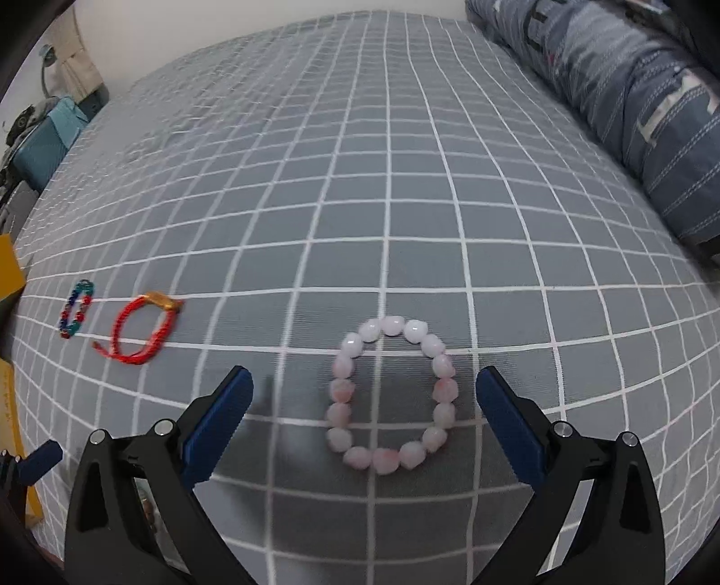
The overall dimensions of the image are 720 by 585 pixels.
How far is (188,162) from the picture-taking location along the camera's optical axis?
10.11 inches

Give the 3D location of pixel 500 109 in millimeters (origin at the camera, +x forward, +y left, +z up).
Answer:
(285, -181, 250)

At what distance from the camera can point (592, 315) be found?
13.3 cm

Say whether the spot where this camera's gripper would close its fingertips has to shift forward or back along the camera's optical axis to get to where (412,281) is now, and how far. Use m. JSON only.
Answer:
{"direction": "forward", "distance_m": 0.027}

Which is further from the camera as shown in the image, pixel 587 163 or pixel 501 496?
pixel 587 163

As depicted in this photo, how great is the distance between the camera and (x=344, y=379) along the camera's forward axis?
130mm

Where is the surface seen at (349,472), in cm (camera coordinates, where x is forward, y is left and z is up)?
(10.8, 0.8, -8.2)

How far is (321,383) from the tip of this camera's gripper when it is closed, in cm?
2.4

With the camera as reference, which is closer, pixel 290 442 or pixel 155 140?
pixel 290 442

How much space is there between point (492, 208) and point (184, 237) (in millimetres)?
244

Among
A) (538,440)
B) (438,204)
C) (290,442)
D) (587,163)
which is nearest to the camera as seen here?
(538,440)

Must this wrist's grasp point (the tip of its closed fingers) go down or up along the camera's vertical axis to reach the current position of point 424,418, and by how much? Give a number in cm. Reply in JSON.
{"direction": "down", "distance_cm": 2.2}

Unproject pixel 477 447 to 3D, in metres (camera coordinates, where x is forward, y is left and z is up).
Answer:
(0.108, -0.051, -0.072)

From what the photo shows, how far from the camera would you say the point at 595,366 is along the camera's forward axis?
117mm

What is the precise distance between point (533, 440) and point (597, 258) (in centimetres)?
17.1

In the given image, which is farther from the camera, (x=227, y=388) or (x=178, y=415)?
(x=178, y=415)

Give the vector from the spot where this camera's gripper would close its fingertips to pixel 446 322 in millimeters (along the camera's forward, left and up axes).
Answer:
(13, -40, 21)

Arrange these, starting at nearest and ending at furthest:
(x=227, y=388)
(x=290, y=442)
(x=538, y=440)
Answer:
1. (x=538, y=440)
2. (x=227, y=388)
3. (x=290, y=442)

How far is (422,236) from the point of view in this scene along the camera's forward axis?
0.566ft

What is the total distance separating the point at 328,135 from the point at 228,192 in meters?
0.119

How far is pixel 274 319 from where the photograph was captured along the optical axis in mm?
148

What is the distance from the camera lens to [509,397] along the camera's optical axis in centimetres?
8.3

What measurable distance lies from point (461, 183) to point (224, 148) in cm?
26.4

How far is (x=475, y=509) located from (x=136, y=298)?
259mm

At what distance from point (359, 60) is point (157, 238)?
46.5cm

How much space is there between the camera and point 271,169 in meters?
0.227

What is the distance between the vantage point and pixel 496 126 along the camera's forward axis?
0.847ft
